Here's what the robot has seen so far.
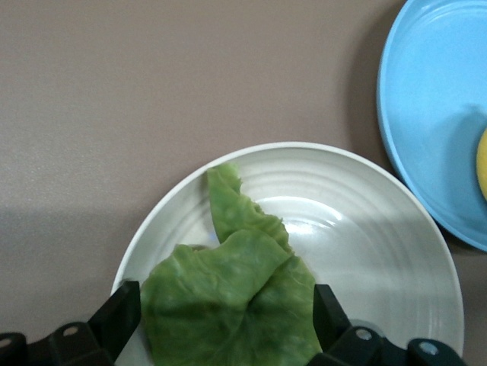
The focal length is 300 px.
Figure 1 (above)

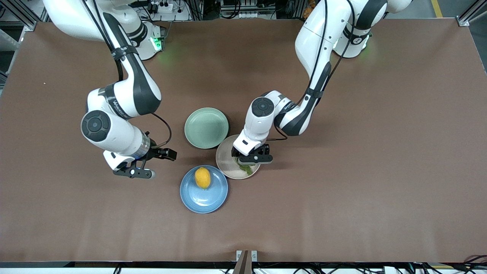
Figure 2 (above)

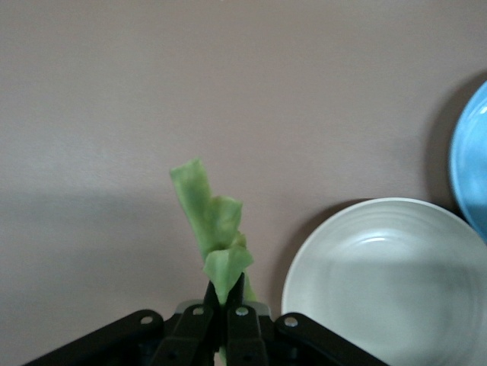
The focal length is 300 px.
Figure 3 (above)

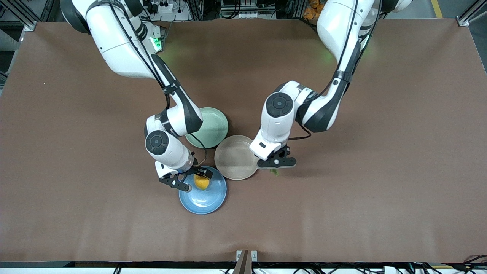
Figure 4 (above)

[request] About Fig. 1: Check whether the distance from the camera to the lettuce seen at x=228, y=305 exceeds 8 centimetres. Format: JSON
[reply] {"result": true}
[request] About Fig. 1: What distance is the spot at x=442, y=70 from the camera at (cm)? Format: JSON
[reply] {"result_cm": 20.7}
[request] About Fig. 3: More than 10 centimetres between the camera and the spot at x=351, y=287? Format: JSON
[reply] {"result": true}
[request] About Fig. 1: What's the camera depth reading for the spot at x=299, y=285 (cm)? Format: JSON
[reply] {"result_cm": 17.2}
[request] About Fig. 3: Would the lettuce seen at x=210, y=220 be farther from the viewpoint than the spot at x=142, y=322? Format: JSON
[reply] {"result": true}
